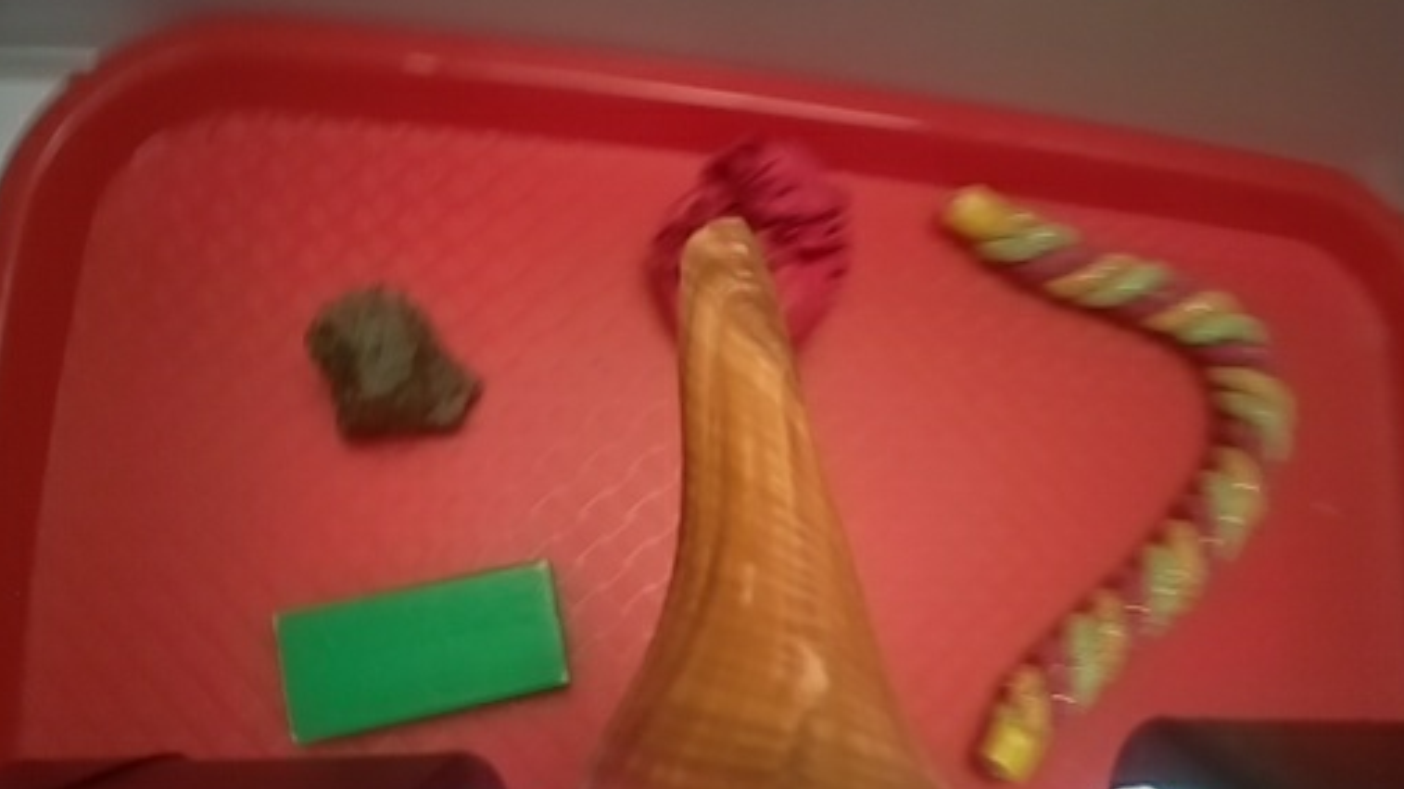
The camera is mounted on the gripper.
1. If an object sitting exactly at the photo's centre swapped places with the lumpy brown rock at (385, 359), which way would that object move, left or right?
left
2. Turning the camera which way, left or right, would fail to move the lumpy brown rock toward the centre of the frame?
right
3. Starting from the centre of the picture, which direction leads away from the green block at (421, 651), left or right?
right
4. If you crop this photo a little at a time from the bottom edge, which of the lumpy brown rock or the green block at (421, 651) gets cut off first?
the green block
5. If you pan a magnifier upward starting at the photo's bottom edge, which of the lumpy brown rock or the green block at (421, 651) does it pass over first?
the green block
